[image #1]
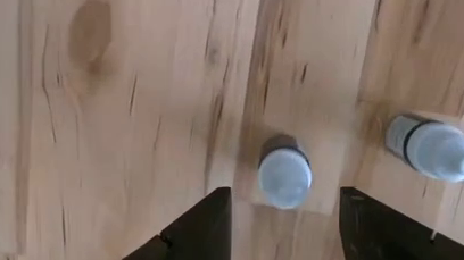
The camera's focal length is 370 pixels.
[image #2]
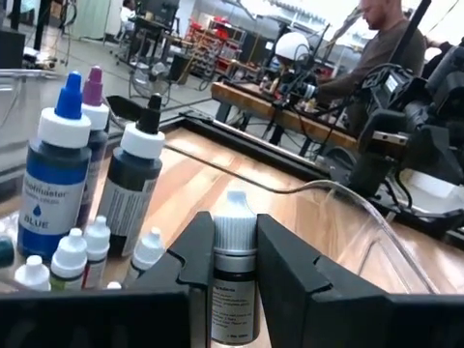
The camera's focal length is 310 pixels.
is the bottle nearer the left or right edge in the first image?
Right.
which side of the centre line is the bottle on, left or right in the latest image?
Left.
